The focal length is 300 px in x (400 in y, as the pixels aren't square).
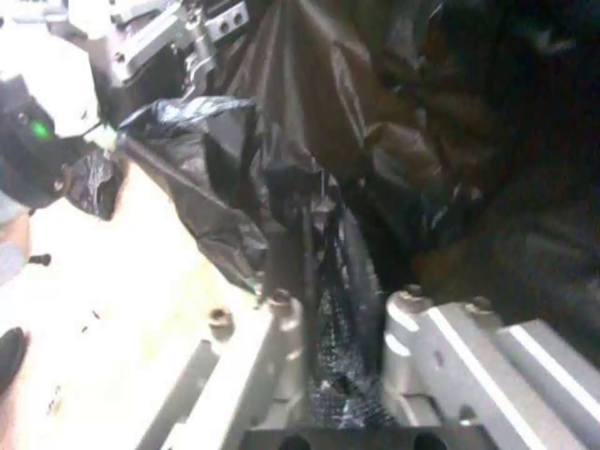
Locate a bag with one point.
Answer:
(350, 162)

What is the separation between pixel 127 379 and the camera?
660 millimetres

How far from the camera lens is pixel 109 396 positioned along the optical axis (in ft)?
2.19

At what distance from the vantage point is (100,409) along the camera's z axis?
670mm
